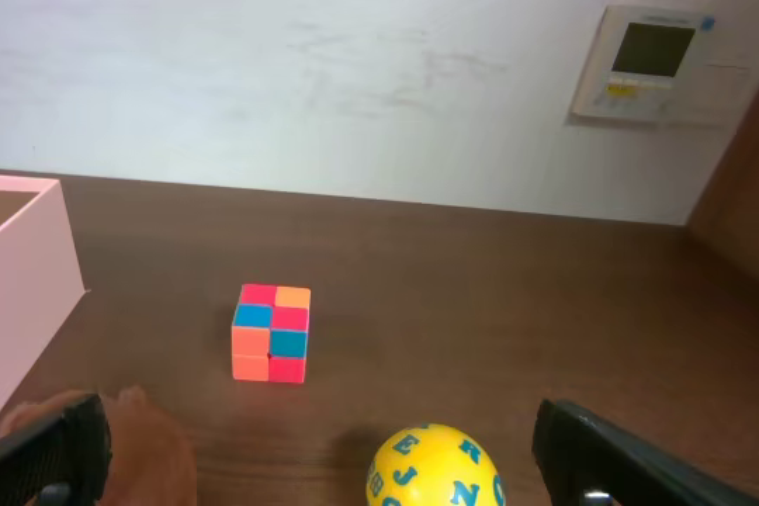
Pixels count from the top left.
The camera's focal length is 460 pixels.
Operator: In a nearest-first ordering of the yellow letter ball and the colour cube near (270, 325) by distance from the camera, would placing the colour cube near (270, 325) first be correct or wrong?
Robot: wrong
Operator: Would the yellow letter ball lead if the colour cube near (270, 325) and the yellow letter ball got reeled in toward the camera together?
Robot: yes
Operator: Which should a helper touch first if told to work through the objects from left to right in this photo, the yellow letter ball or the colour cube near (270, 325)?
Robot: the colour cube
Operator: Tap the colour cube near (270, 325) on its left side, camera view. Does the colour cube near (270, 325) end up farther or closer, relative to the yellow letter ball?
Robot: closer
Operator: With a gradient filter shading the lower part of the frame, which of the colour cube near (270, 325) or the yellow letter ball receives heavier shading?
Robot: the yellow letter ball
